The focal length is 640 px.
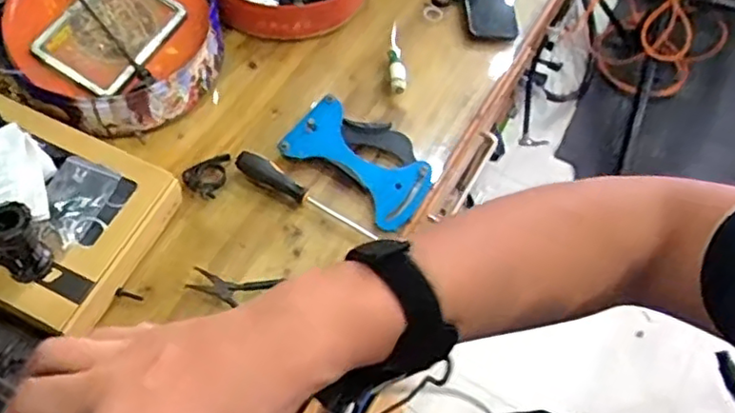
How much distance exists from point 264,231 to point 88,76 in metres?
0.31

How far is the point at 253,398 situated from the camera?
10.94 inches

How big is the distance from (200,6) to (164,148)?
21.6cm

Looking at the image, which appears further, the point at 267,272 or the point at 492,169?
the point at 492,169

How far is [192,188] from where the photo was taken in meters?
0.81

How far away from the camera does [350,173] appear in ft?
2.79

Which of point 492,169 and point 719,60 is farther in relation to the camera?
point 719,60

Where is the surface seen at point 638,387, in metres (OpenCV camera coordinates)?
(0.638, 0.431, 1.616)

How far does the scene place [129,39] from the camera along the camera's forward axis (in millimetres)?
827

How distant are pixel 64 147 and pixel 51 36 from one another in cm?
16.6

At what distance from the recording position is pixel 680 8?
2.30 meters

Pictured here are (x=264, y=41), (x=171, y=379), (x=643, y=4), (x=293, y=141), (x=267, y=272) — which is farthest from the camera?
(x=643, y=4)

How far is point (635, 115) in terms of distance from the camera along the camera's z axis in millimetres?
2314

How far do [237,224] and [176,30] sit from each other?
0.30 m

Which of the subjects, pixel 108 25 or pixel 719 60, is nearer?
pixel 108 25

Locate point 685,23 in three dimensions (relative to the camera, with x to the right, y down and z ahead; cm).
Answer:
(108.4, -63.5, 232.0)

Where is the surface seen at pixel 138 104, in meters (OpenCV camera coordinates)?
(-0.295, -0.131, 0.791)

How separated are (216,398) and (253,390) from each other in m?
0.02

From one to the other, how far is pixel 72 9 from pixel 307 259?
1.520ft

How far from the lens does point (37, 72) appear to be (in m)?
0.77

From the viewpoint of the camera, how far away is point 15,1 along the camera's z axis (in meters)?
0.79

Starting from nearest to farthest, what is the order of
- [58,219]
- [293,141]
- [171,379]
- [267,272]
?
1. [171,379]
2. [58,219]
3. [267,272]
4. [293,141]

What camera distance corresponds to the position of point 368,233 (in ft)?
2.67
